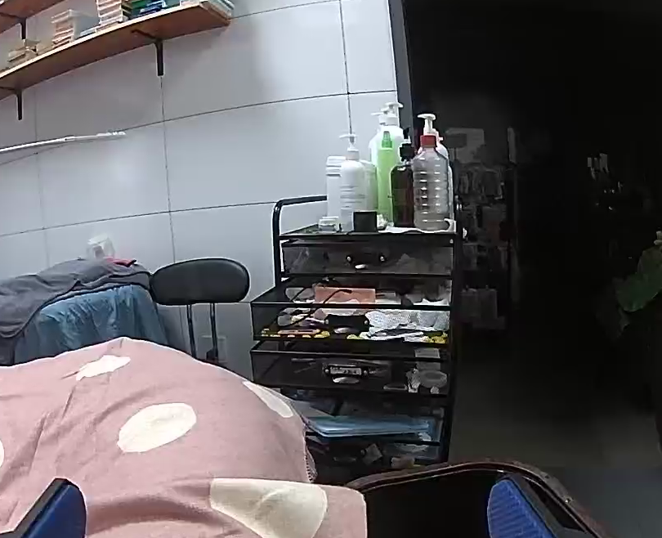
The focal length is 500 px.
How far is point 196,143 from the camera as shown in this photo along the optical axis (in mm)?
1494

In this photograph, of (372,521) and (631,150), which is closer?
(372,521)

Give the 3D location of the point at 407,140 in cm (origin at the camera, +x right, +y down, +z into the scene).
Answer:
(15.5, -26.2, 99.0)

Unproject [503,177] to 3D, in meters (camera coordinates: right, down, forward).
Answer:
(1.069, -0.592, 2.983)

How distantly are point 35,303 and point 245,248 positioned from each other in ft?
2.146

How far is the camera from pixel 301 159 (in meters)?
1.425

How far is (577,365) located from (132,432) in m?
2.647

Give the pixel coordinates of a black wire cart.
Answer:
(359, 321)

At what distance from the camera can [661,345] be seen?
5.889 ft

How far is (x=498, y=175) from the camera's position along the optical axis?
2997mm

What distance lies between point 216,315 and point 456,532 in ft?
3.831

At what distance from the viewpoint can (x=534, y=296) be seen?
3.119 m

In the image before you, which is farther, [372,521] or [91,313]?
[91,313]

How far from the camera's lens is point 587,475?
1468 mm

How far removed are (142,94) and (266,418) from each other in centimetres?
139.8

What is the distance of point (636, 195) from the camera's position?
101.94 inches

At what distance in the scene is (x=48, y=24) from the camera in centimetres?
156.7

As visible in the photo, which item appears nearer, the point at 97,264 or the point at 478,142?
the point at 97,264

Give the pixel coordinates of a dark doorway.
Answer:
[547, 158]
